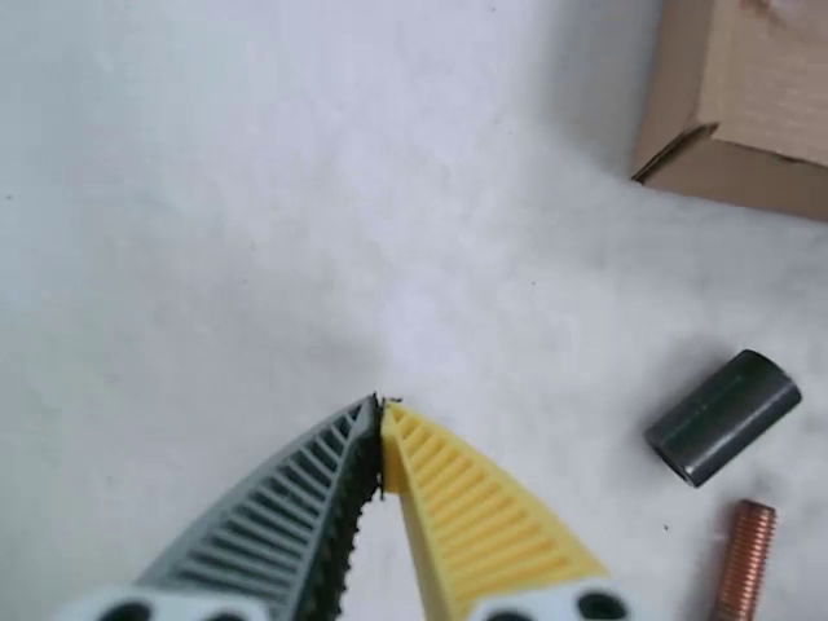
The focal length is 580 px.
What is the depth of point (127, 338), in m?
0.165
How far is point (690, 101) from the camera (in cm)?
12.1
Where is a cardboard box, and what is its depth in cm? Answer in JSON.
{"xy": [725, 142], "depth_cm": 11.7}
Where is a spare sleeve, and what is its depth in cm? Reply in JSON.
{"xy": [722, 417], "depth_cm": 14.0}
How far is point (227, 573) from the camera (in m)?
0.081
